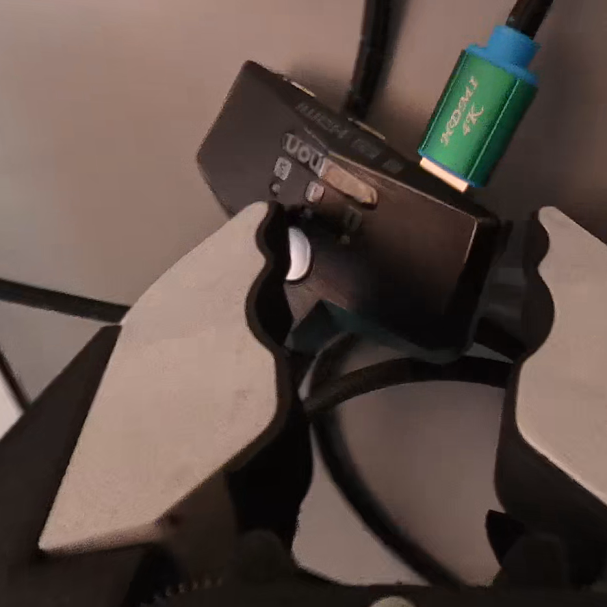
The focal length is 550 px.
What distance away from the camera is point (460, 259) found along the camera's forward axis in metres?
0.11

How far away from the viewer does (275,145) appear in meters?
0.14

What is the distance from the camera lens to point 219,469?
0.241ft

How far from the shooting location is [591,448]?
0.07 metres

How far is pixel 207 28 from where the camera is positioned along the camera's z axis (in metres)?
0.17

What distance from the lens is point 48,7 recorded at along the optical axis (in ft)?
0.70

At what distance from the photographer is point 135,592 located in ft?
0.21
